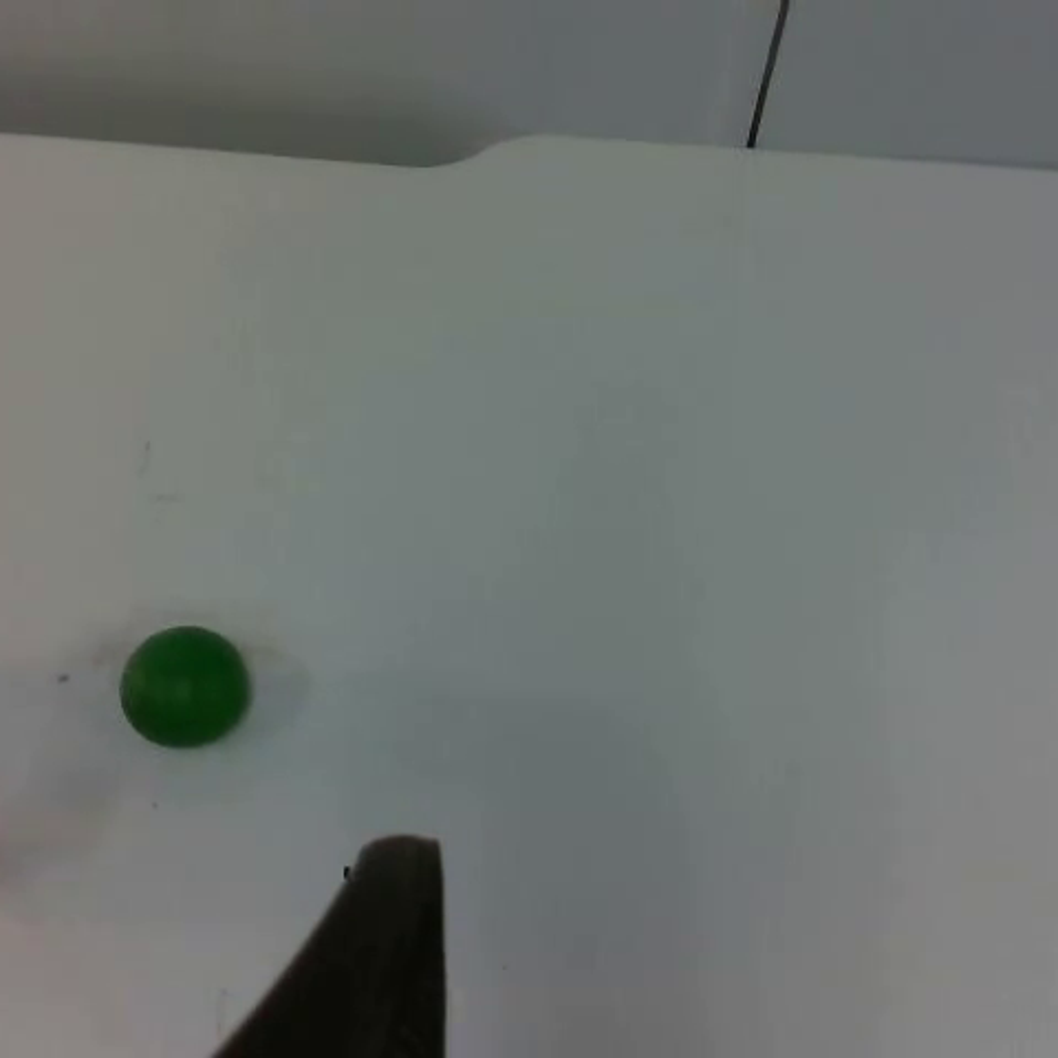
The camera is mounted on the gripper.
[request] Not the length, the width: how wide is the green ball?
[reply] 4 centimetres
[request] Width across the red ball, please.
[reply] Not found
